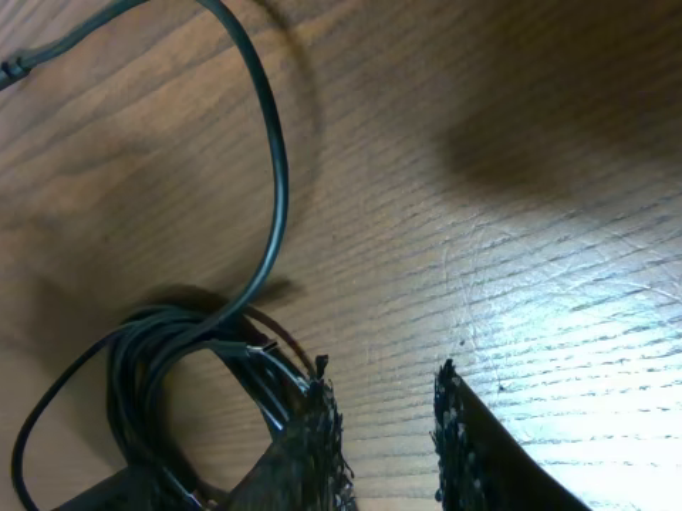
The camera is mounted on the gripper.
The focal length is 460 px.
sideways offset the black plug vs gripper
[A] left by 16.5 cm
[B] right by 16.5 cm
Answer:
A
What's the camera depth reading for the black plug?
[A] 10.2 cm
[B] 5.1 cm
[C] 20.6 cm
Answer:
C
